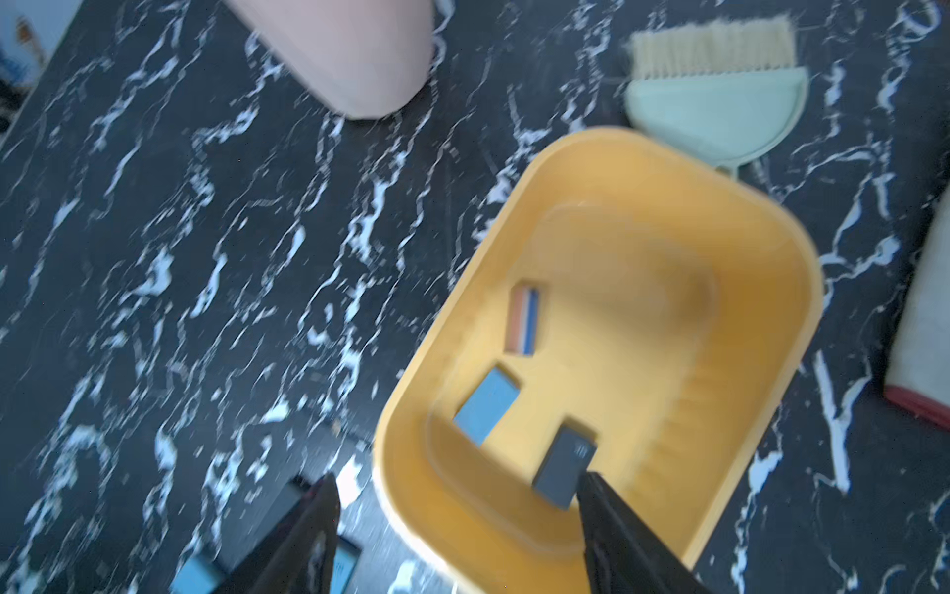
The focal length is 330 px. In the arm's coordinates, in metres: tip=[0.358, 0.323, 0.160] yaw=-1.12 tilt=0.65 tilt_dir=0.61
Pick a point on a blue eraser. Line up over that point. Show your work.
Blue eraser: pixel (486, 407)
Where the gripper would land: (486, 417)
Offset right in the image ≈ 0.001 m
Offset up in the image ≈ 0.006 m
Image right, in the arm's axes = (cos(yaw), sin(yaw)) = (cos(-1.12), sin(-1.12)) = (0.436, -0.900)
Image up, in the arm's axes = (-sin(yaw), cos(yaw)) = (0.900, 0.436)
Move = offset right × image right + offset up × image up = 0.001 × (0.436, -0.900) + 0.006 × (0.900, 0.436) = (0.006, 0.002) m
Goal = tip + move = (0.358, 0.323) + (0.006, 0.002) = (0.364, 0.325) m
Length of the move = √(0.006² + 0.002²) = 0.006 m
Lined up to begin with (within 0.02 m)? 0.006 < 0.02, so yes
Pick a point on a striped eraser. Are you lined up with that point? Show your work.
Striped eraser: pixel (526, 298)
Where the gripper would land: (486, 417)
Offset right in the image ≈ 0.029 m
Offset up in the image ≈ 0.076 m
Image right, in the arm's axes = (cos(yaw), sin(yaw)) = (cos(-1.12), sin(-1.12)) = (0.436, -0.900)
Image up, in the arm's axes = (-sin(yaw), cos(yaw)) = (0.900, 0.436)
Move = offset right × image right + offset up × image up = 0.029 × (0.436, -0.900) + 0.076 × (0.900, 0.436) = (0.081, 0.007) m
Goal = tip + move = (0.358, 0.323) + (0.081, 0.007) = (0.439, 0.330) m
Length of the move = √(0.081² + 0.007²) = 0.081 m
Lined up (within 0.02 m)? 0.081 ≥ 0.02, so no
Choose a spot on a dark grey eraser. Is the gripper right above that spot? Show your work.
Dark grey eraser: pixel (572, 450)
Where the gripper would land: (486, 417)
Offset right in the image ≈ 0.057 m
Offset up in the image ≈ -0.018 m
Image right, in the arm's axes = (cos(yaw), sin(yaw)) = (cos(-1.12), sin(-1.12)) = (0.436, -0.900)
Image up, in the arm's axes = (-sin(yaw), cos(yaw)) = (0.900, 0.436)
Move = offset right × image right + offset up × image up = 0.057 × (0.436, -0.900) + (-0.018) × (0.900, 0.436) = (0.009, -0.059) m
Goal = tip + move = (0.358, 0.323) + (0.009, -0.059) = (0.367, 0.264) m
Length of the move = √(0.009² + (-0.059)²) = 0.060 m
Lined up (within 0.02 m)? 0.060 ≥ 0.02, so no
